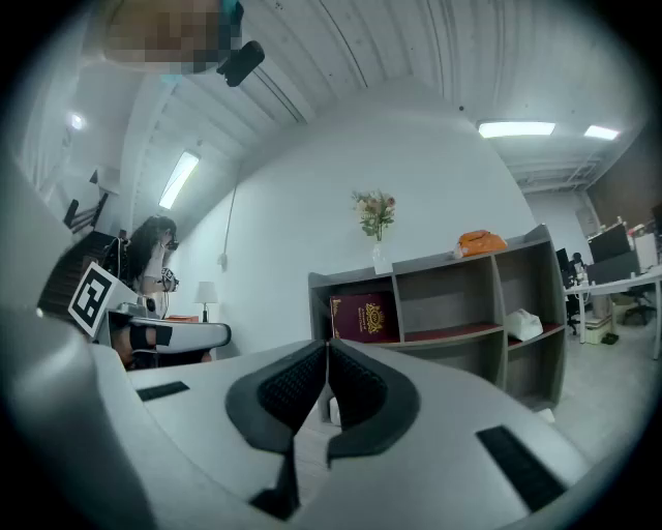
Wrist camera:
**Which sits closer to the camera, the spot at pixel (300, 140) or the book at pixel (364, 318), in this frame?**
the book at pixel (364, 318)

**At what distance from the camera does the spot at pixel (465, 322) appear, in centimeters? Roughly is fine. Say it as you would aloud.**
forty-three centimetres

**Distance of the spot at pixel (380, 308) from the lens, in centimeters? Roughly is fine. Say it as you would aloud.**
fifty-one centimetres

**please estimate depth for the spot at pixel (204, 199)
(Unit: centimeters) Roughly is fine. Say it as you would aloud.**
two hundred fifteen centimetres

